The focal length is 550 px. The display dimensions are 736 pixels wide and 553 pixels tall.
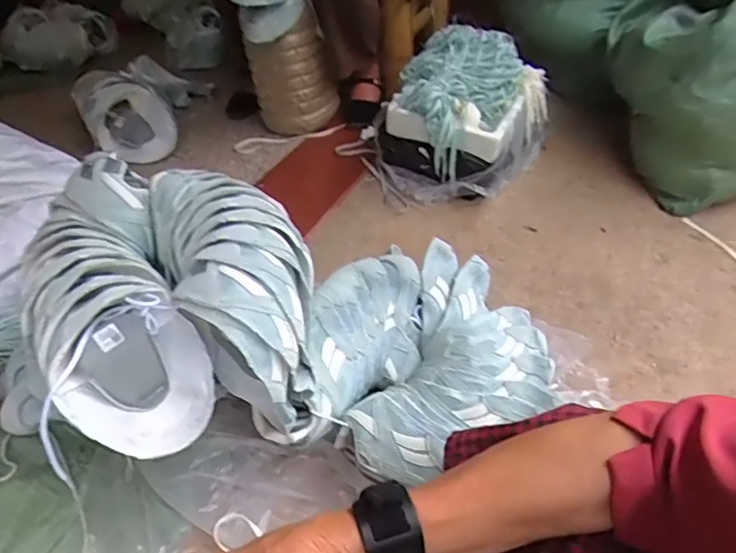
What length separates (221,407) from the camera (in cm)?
78.6

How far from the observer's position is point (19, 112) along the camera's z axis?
1.539 meters

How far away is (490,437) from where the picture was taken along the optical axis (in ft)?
1.463

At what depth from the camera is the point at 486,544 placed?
33.4 cm

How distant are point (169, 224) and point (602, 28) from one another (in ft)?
3.975

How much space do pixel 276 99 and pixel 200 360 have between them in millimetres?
837

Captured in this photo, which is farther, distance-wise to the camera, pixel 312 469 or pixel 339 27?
pixel 339 27

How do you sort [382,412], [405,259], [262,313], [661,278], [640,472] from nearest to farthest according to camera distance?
[640,472] → [262,313] → [382,412] → [405,259] → [661,278]

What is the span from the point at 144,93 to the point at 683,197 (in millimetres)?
1269

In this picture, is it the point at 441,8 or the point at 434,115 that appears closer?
the point at 434,115

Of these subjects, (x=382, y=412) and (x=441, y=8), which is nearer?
(x=382, y=412)

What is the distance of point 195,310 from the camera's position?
61.6 cm

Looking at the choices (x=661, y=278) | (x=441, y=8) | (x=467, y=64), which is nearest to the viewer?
(x=661, y=278)

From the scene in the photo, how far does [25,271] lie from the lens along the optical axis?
27.52 inches

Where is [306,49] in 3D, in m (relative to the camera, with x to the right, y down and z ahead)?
(-0.139, -0.515, 1.255)

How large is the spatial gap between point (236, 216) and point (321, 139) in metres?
0.726

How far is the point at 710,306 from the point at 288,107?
3.232 feet

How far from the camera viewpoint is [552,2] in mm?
1417

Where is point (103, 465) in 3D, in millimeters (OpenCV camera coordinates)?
(-352, 250, 734)

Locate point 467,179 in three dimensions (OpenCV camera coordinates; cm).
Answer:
(20.9, -20.3, 116.1)

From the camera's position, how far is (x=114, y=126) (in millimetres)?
1386

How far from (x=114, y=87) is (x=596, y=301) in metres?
1.189

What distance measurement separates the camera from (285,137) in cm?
138.5
